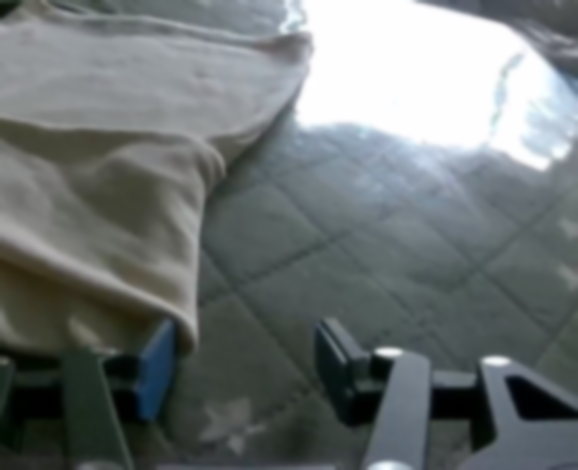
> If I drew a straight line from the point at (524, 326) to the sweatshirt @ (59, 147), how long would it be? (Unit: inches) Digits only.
9.5
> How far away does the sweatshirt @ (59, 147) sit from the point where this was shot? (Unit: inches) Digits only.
8.9
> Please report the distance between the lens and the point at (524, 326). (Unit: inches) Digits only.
8.3
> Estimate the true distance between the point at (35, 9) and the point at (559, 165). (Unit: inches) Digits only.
18.9
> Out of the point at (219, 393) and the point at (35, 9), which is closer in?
point at (219, 393)
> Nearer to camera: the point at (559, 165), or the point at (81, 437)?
point at (81, 437)
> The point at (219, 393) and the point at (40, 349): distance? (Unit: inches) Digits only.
2.5
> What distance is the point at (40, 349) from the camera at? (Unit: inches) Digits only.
6.0
